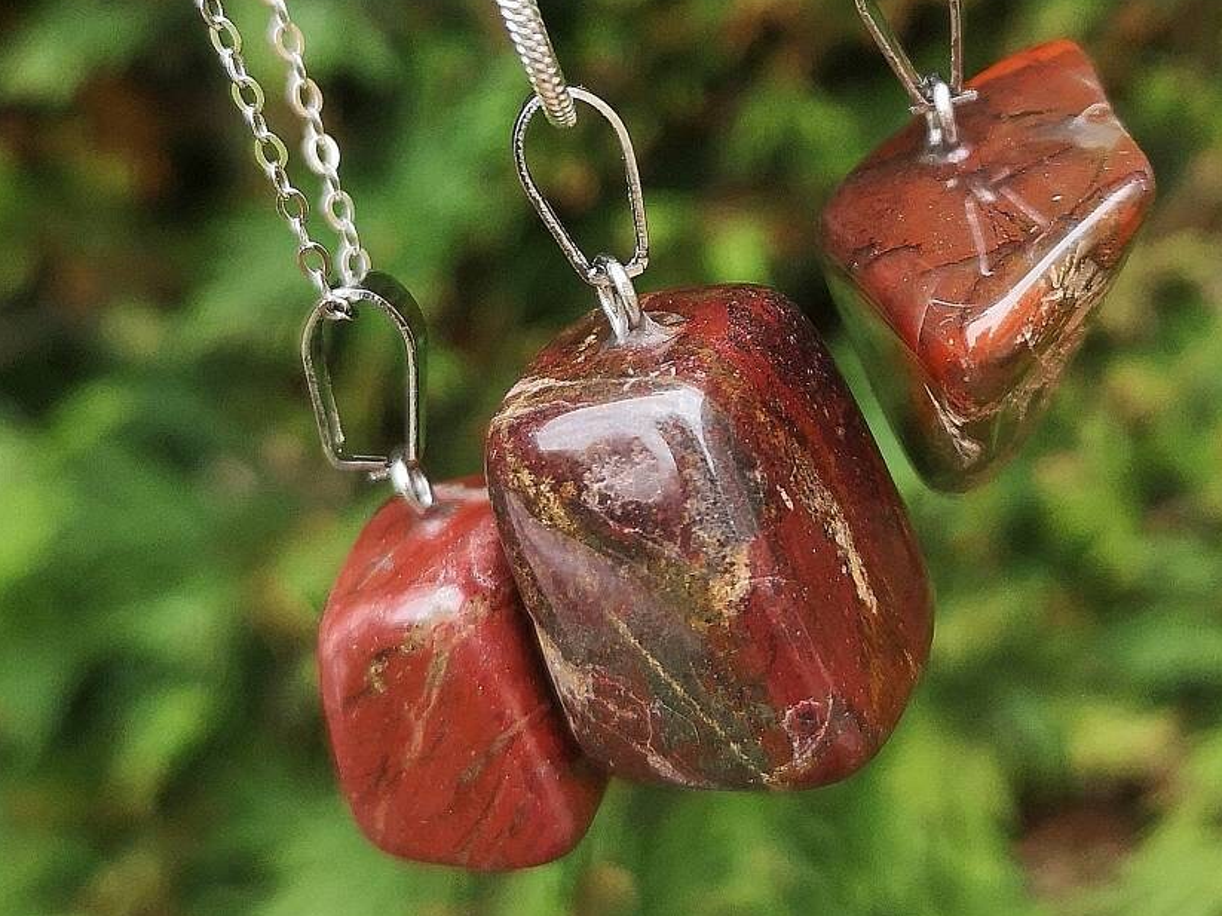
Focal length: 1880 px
What's the z-distance of the silver chain clasp loop seen at (575, 253) from the camera? No need to be exact. Write numbers in words.
eight centimetres
What's the z-distance of the metal jump ring seen at (904, 60) from the camera? No need to be exact. Write numbers in words.
eight centimetres
What's the z-distance of the surface at (659, 483) from the camera? No need to be exact. Write numbers in words.
seven centimetres
What's the z-distance of the surface at (559, 771) from the camera? No need to be exact. Write numbers in words.
eight centimetres
What's the z-distance of the large red jasper stone seen at (708, 545) from the camera? No need to be exact. Write numbers in words.
seven centimetres
